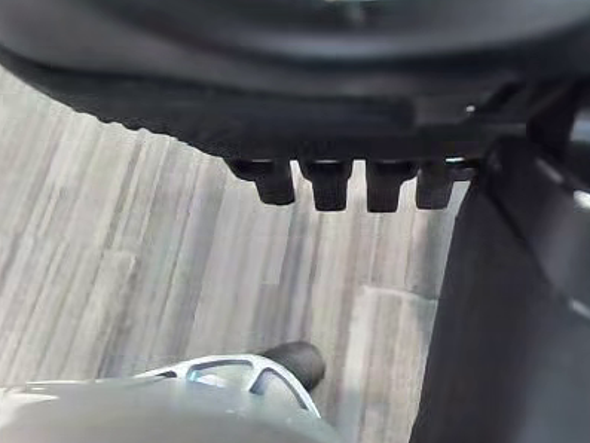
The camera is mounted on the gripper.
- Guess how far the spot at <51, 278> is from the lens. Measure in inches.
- 23.8 in
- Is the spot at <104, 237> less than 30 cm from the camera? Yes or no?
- no
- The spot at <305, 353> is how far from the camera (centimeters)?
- 54.8 cm
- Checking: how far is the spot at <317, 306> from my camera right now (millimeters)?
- 575 mm
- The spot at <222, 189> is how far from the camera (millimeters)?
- 615 mm
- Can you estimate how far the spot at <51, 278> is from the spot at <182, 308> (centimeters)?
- 16.9 cm
